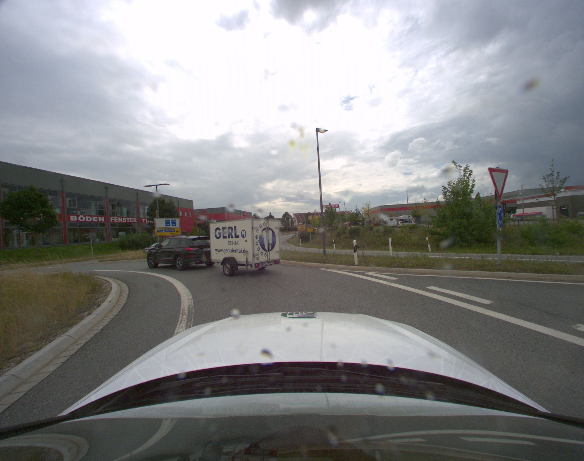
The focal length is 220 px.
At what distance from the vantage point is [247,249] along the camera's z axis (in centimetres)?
783

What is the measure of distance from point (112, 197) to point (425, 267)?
51.9 m

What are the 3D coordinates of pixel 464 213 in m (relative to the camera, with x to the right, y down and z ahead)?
(13.04, -1.24, 16.92)

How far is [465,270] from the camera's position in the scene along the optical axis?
6.65 metres

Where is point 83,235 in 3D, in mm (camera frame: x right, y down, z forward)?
(-34744, 1015, 35642)

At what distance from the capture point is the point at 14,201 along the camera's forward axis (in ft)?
77.7

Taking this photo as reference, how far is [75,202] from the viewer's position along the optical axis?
3892 cm

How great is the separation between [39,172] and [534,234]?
54.4 meters

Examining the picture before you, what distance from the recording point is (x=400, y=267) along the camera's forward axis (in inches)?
307

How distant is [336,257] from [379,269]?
408 centimetres

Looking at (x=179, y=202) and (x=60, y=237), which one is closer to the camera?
(x=60, y=237)

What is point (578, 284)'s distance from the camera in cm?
500

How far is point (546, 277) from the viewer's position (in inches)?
223

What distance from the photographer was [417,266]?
756cm

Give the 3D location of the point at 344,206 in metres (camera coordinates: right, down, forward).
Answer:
(10.03, -4.61, 44.99)

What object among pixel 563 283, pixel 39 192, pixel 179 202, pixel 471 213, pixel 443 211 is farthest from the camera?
pixel 179 202

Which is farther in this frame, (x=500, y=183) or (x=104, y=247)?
(x=104, y=247)

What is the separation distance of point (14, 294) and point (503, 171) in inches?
571

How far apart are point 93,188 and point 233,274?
45.0 meters

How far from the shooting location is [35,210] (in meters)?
24.2

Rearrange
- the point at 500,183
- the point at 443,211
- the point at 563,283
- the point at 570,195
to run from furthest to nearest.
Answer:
the point at 570,195 → the point at 443,211 → the point at 500,183 → the point at 563,283

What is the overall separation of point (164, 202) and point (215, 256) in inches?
1669

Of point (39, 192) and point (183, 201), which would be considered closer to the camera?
point (39, 192)
